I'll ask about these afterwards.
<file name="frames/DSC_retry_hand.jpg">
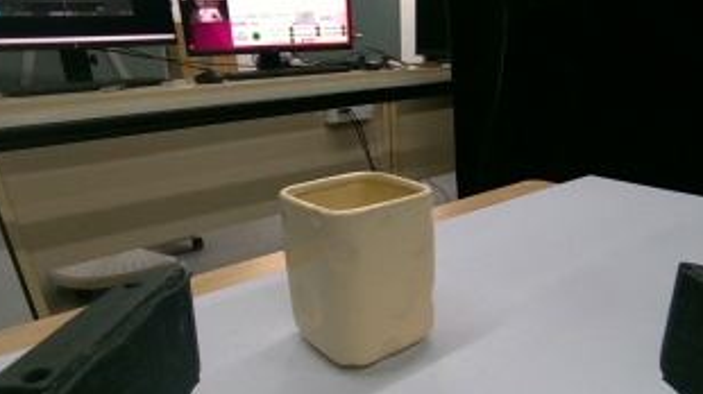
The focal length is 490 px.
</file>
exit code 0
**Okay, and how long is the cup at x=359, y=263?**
approx. 13.7 centimeters

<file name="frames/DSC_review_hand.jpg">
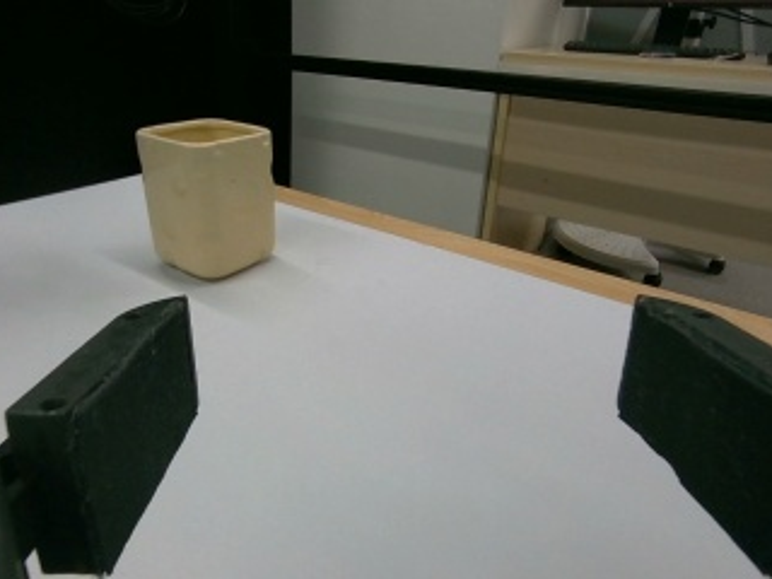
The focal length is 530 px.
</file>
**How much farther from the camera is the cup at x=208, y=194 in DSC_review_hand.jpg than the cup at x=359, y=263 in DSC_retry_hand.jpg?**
9.6 centimeters

